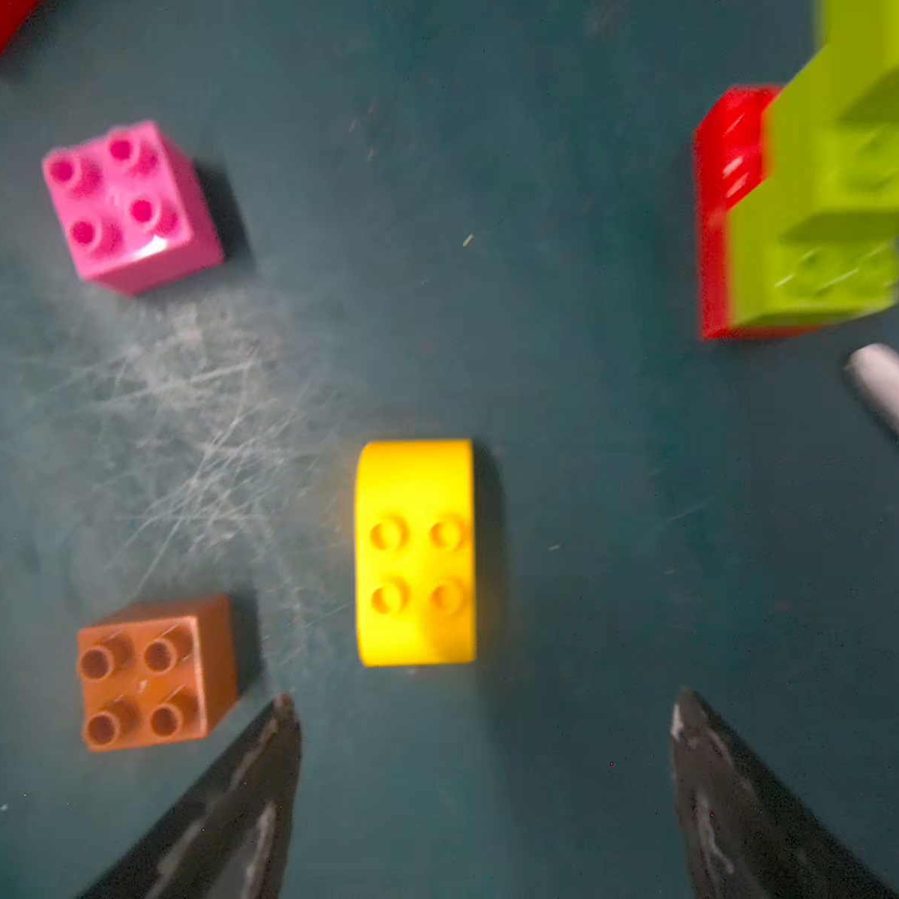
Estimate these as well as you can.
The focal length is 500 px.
What planar move lines the claw up with the red brick at pixel [715, 233], no forward motion? 73 mm to the right, 72 mm up
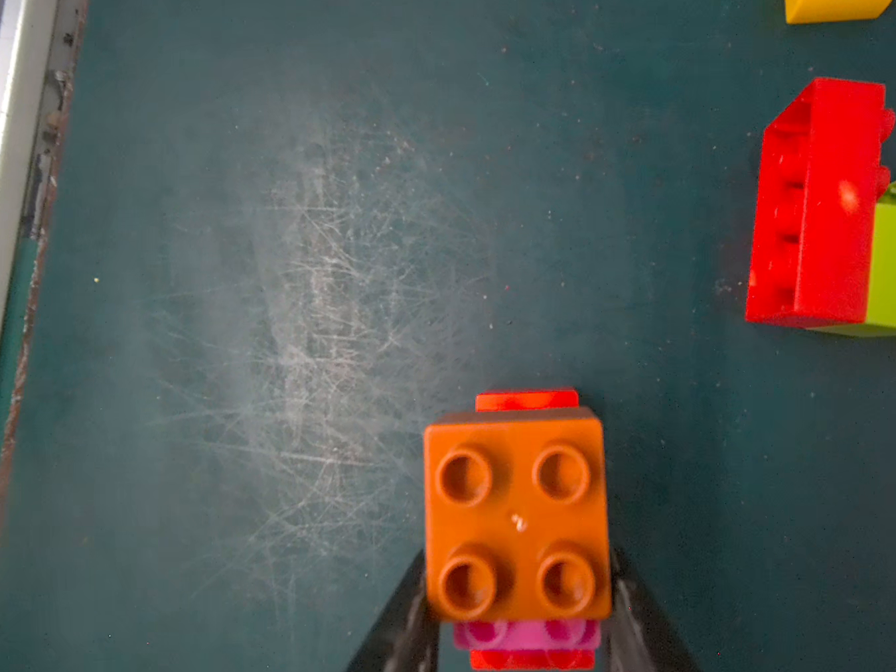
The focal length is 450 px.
What planar move lines the claw up with the orange brick at pixel [517, 517], no forward motion? 1 mm to the right, 24 mm up
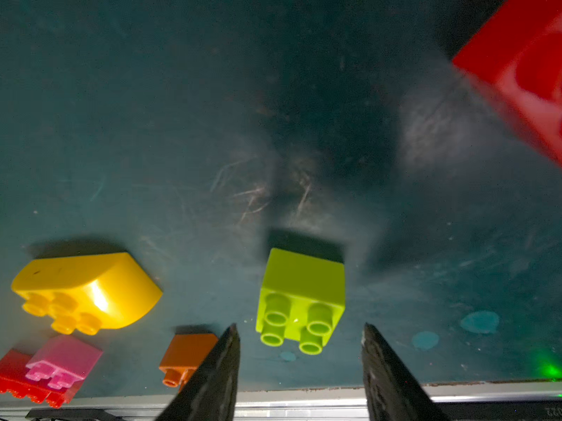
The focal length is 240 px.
What planar move lines the claw up with the lime brick, no forward motion? 2 mm to the right, 24 mm up
